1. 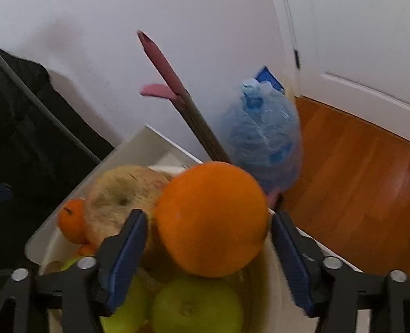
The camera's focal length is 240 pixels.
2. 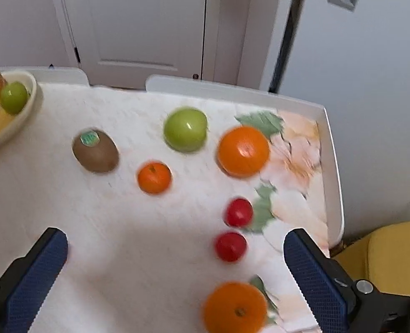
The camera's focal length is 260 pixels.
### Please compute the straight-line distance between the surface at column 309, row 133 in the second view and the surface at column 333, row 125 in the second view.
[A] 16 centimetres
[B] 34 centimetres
A

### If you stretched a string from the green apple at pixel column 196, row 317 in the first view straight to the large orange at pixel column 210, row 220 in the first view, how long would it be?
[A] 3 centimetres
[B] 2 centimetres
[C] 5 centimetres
C

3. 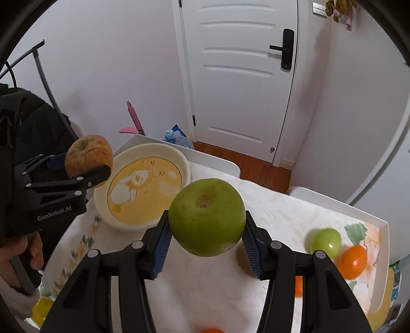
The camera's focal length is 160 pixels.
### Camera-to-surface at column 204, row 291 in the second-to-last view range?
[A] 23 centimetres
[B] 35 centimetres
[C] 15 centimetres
A

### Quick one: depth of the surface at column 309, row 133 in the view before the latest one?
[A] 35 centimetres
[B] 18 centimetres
A

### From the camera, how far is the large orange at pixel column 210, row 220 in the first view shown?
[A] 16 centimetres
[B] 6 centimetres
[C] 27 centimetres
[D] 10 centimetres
D

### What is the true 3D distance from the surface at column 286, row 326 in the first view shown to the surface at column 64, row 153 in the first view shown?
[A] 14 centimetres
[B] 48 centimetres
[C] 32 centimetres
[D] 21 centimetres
B

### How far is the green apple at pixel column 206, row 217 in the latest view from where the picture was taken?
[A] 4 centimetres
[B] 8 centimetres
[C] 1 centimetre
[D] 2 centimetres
B

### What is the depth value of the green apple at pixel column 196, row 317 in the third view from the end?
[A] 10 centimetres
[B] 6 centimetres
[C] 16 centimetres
A

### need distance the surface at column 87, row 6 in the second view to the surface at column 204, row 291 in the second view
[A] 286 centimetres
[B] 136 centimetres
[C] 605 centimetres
B

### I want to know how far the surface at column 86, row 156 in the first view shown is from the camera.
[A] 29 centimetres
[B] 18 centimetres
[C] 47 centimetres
C

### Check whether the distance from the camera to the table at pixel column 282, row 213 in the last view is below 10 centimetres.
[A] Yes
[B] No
B

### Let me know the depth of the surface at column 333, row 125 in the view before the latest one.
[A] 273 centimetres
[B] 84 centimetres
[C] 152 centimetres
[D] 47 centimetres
D

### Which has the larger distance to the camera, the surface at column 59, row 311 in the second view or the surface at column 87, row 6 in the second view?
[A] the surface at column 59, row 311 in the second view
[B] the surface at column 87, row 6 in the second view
B

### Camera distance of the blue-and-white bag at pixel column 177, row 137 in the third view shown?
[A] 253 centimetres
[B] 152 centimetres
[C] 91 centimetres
C

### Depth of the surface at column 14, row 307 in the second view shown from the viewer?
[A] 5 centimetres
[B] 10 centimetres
A

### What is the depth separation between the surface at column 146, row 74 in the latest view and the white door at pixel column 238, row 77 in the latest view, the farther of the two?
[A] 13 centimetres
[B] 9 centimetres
A

